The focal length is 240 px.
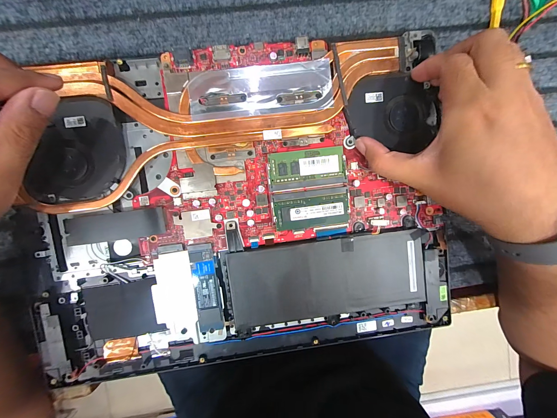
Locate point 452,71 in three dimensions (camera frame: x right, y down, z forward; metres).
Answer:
(0.123, -0.097, 0.167)

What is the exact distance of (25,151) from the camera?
15.2 centimetres

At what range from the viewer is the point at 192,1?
0.717 ft

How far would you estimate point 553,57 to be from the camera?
243 millimetres

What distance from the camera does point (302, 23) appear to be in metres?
0.23

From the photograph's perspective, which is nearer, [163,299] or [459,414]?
[163,299]

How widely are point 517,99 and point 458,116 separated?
3.2cm

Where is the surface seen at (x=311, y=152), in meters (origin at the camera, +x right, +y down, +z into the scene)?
(0.030, -0.051, 0.214)

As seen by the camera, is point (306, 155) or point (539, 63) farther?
point (539, 63)

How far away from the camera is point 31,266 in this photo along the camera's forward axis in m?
0.21

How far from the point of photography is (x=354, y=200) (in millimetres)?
223

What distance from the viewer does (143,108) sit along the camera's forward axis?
0.20 metres

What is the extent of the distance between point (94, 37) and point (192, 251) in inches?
8.43

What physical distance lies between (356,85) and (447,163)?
102mm

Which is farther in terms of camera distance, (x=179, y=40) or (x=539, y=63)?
(x=539, y=63)

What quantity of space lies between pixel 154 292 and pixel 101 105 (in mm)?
169

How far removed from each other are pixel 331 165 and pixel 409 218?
0.09 m

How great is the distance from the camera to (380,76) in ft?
0.70

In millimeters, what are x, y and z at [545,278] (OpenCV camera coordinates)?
(197, 51, 175)

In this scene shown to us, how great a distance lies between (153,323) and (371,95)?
29.5cm

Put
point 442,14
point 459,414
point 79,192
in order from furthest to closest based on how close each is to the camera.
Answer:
1. point 459,414
2. point 442,14
3. point 79,192

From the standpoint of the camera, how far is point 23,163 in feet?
0.51

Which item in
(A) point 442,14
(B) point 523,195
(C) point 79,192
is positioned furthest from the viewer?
(A) point 442,14
